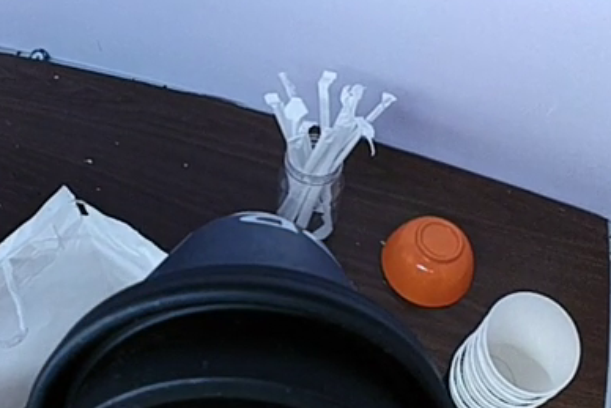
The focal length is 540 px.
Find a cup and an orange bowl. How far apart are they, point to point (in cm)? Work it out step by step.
Cup: pixel (518, 358), depth ≈ 35.8 cm
Orange bowl: pixel (427, 259), depth ≈ 57.1 cm
Offset in the image plane ≈ 5.9 cm
Depth offset = 57.1 - 35.8 = 21.3 cm
Distance = sqrt(offset in the image plane^2 + depth offset^2) = sqrt(5.9^2 + 21.3^2) = 22.1 cm
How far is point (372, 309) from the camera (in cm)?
9.0
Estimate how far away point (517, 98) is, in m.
0.596
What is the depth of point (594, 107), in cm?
54.7
